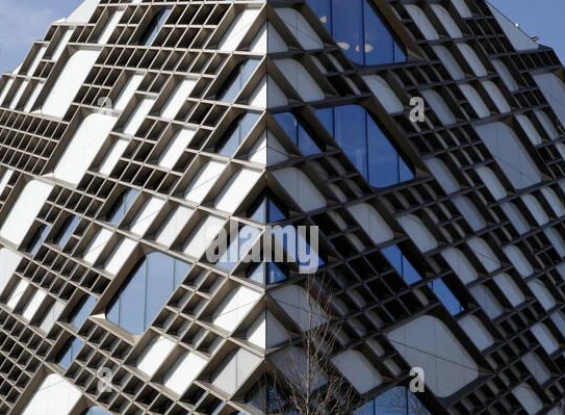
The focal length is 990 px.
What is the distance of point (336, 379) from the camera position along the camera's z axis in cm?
2662

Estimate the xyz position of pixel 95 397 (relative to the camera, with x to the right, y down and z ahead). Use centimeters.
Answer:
(-624, 633, 3248)

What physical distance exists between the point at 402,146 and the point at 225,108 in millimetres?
7102

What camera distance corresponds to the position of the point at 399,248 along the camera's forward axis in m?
33.5

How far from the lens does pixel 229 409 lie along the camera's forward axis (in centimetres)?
2778

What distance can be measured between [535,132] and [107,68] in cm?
2003

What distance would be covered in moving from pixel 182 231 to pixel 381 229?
6.63 meters

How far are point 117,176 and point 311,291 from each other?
9885mm

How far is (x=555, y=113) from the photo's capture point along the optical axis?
1900 inches

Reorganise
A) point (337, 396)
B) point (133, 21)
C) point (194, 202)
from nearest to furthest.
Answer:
1. point (337, 396)
2. point (194, 202)
3. point (133, 21)

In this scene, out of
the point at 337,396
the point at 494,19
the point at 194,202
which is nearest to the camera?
the point at 337,396

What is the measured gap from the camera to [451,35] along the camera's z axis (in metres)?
41.3

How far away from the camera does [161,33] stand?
118 feet

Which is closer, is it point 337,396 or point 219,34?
point 337,396

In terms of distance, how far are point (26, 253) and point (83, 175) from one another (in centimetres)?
450

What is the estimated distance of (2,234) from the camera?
136ft

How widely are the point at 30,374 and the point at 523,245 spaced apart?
20679 mm

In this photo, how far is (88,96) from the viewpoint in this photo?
3891 cm

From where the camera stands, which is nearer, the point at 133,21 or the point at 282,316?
the point at 282,316

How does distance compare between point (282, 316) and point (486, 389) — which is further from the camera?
point (486, 389)

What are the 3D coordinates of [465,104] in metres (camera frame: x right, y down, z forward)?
(7.30, -4.07, 40.23)

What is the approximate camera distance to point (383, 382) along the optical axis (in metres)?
30.4

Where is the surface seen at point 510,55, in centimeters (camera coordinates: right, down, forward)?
(1034, -685, 4603)
